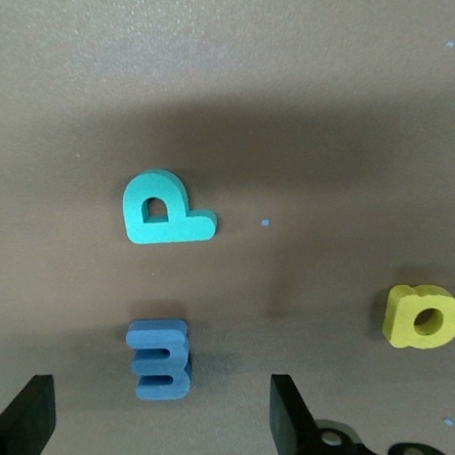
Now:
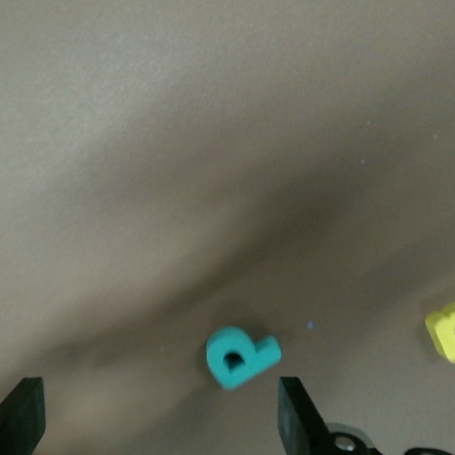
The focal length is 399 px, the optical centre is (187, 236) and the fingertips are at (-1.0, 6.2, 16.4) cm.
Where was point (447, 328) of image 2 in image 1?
[412, 307]
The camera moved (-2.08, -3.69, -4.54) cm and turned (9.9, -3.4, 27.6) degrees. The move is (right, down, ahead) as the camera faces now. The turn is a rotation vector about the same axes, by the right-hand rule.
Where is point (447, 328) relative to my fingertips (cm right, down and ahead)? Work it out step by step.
In image 1: (412, 307)
Lens distortion: small
Corrected for the turn = (412, 307) rotated by (-9.9, 3.4, -27.6) degrees = (474, 255)
Parallax in y = 255 - 328 = -73 px
Pixels from centre = 255 - 236 = 19 px
Depth = (focal length * move down - pixels from centre * move ahead) / parallax = (399 * (-3.69) - 19 * (-4.54)) / (-73) = (-1472.31 - (-86.26)) / (-73) = -1386.05 / (-73) = 19.0 cm
Right of the camera: about 12.6 cm
Down from the camera: about 4.4 cm
Offset = (right, down, depth) - fingertips = (12.6, 4.4, 19.0) - (-1.0, 6.2, 16.4) = (13.6, -1.8, 2.6) cm
Is that point where the fingertips would close? no
